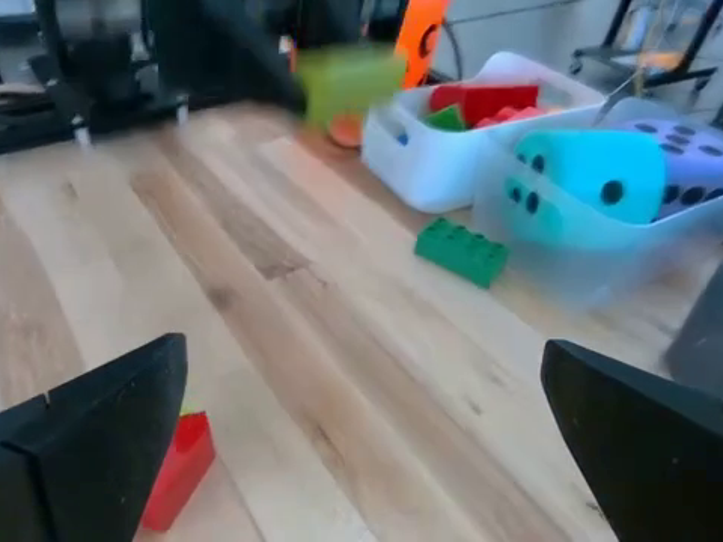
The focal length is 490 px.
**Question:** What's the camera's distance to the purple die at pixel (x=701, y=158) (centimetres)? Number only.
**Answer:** 34.7

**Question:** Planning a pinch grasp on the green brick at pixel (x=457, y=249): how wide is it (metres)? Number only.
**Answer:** 0.033

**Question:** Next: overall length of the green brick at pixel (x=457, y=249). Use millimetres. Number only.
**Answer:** 64

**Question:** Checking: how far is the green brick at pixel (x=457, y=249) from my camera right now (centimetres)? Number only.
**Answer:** 36.5

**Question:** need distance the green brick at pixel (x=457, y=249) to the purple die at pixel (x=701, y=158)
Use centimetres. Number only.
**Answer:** 18.3

